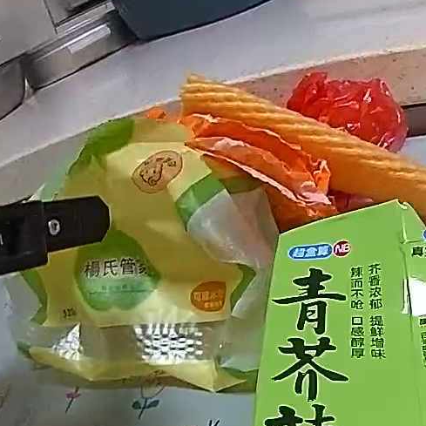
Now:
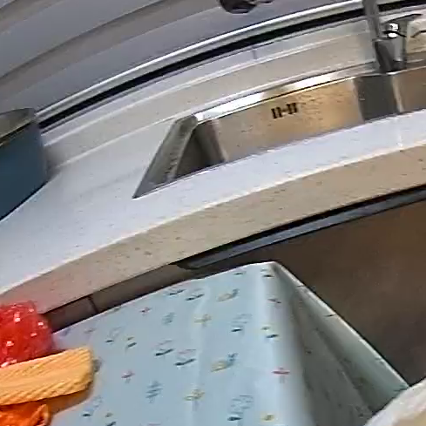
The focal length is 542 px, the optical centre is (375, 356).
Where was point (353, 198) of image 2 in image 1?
out of view
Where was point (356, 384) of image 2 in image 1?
out of view
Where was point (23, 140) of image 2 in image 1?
out of view
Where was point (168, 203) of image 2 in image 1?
out of view
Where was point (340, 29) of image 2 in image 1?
out of view
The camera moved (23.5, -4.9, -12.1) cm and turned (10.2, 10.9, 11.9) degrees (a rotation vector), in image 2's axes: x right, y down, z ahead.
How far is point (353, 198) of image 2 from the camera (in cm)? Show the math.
In image 1: out of view, so can't triangulate
Estimated depth ~ 47.8 cm
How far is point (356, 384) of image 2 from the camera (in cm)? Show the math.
In image 1: out of view, so can't triangulate
Estimated depth ~ 57.9 cm
